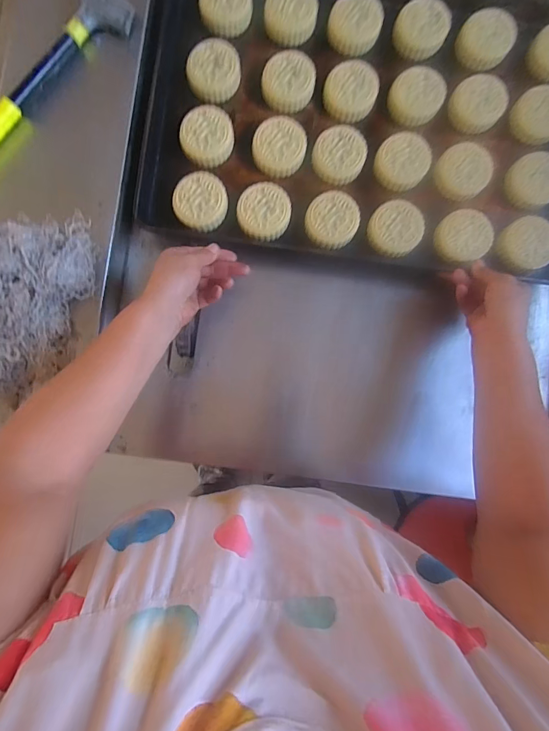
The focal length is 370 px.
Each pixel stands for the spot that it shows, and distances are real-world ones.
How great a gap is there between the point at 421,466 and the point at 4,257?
577mm

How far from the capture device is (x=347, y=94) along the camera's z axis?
504mm

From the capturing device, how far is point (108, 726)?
0.502 feet

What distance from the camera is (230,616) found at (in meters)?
0.218

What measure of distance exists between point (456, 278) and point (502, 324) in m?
0.079

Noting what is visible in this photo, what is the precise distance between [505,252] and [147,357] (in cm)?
48.3

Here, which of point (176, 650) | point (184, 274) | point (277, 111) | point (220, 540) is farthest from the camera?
point (277, 111)

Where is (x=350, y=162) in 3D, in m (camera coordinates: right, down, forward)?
(0.102, -0.273, 0.500)

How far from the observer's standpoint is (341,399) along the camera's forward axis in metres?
0.553

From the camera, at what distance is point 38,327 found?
0.445m

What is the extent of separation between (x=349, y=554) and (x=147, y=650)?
0.146 meters

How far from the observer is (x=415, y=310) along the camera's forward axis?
0.517 m

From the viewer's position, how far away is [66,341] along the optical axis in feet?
1.537

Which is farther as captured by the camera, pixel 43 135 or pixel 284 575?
pixel 43 135

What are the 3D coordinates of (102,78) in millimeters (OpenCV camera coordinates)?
(-234, -391, 506)

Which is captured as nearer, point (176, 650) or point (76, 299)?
point (176, 650)

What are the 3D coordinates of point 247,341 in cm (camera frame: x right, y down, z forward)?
(-4.0, -3.5, 54.0)

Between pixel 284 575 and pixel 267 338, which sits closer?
pixel 284 575

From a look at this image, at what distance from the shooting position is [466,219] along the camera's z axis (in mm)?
492

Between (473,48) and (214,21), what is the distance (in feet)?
1.169

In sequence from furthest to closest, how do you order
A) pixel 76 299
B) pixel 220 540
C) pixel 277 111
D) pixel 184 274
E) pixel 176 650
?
pixel 277 111, pixel 76 299, pixel 184 274, pixel 220 540, pixel 176 650

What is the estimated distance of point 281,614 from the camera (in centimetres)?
23.7

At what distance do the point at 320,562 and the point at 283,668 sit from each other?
7.5 centimetres
